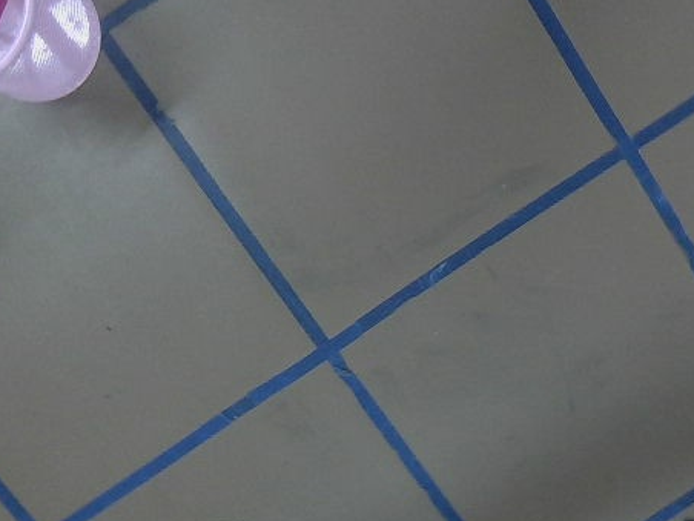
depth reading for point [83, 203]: 475 mm
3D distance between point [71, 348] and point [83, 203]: 96 mm
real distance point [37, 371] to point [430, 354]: 261 mm
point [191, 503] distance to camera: 499 mm
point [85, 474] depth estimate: 498 mm
